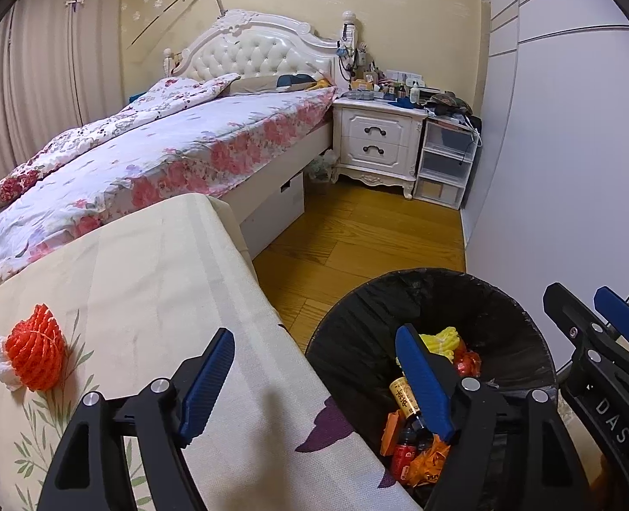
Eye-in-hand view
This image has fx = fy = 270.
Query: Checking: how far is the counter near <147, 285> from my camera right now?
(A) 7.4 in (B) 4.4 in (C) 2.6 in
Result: A
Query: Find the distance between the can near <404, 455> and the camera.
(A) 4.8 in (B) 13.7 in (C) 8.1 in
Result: C
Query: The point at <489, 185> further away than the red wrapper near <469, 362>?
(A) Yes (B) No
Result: A
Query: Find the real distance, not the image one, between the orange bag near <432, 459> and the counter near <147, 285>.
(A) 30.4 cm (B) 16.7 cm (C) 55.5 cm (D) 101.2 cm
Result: A
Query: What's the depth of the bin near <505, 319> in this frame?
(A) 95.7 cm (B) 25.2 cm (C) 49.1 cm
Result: B
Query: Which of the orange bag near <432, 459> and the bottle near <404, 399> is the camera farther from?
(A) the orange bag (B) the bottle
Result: B
